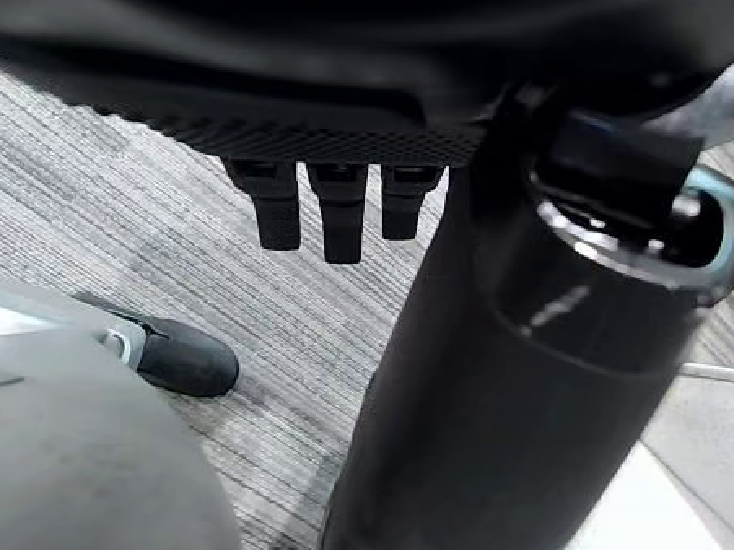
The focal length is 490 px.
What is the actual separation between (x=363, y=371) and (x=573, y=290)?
590 mm

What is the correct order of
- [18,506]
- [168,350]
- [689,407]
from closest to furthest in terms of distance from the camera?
1. [18,506]
2. [689,407]
3. [168,350]

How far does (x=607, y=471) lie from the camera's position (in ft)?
0.253

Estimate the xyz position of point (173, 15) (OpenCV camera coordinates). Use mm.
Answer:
(-18, -25, 47)

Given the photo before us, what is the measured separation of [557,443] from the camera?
0.231 ft

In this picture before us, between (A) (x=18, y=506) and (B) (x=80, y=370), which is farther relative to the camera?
(B) (x=80, y=370)

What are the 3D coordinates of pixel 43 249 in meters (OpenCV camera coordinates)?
(-0.336, -0.027, 0.539)

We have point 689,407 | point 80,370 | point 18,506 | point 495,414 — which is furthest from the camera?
point 689,407

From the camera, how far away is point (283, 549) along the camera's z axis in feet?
1.975

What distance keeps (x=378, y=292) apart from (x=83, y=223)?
0.339 metres

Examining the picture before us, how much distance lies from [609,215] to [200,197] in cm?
57.0

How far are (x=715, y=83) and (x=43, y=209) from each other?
61.6 cm

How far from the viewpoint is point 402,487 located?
3.28 inches

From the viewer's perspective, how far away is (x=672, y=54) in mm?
52

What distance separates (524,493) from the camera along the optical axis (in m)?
0.075

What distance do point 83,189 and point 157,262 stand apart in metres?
0.107

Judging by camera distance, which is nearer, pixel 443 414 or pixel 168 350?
pixel 443 414

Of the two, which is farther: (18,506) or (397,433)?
(18,506)

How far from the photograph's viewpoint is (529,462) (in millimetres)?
72

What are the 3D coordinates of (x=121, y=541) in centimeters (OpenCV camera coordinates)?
(-5.8, 6.3, 12.5)

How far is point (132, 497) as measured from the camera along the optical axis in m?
0.138

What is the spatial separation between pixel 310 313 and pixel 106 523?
1.608ft

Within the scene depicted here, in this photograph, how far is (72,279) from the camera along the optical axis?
54.6cm
